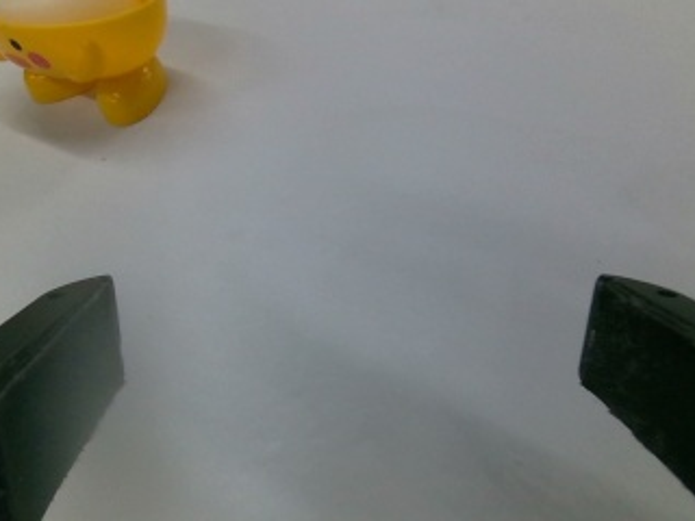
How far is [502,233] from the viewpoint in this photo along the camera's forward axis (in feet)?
0.578

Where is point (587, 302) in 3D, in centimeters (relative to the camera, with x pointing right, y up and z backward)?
(7.6, -1.3, -15.7)

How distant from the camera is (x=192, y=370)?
0.153 metres

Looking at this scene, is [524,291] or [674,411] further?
[524,291]

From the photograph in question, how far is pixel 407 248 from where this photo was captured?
0.574 feet

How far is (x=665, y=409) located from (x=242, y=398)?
11.0 cm

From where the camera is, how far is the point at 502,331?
0.504 feet

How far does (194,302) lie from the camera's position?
0.168 m

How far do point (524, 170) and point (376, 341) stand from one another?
95mm

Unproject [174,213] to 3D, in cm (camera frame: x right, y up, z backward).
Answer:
(-7.3, 2.0, -19.5)

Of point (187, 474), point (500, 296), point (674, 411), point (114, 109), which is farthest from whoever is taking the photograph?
point (114, 109)

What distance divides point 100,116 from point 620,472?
0.268m

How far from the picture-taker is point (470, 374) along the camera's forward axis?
0.146 metres

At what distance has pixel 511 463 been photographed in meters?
0.131

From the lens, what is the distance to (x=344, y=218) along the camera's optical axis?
18.6 centimetres

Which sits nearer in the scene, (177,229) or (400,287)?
(400,287)

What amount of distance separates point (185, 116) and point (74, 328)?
0.621ft

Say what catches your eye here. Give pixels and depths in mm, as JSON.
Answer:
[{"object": "bowl", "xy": [79, 59], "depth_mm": 198}]
